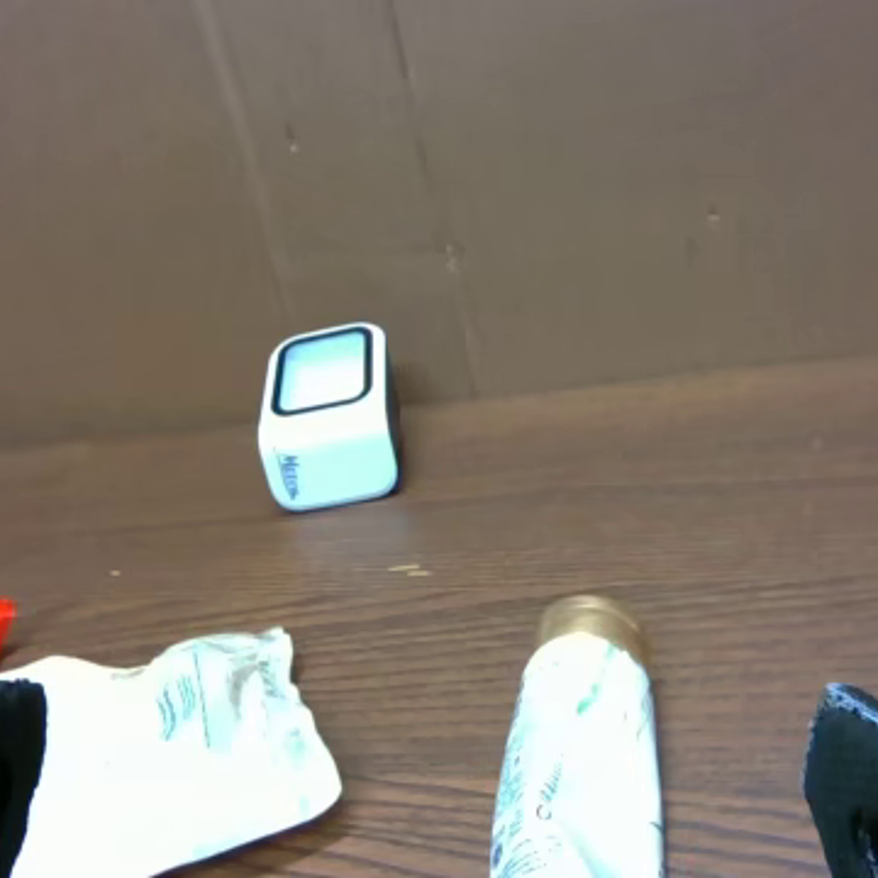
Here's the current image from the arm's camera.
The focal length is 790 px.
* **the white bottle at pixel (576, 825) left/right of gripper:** Right.
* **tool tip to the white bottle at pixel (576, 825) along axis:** 4 in.
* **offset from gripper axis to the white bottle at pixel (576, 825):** Right 2 in; down 5 in.
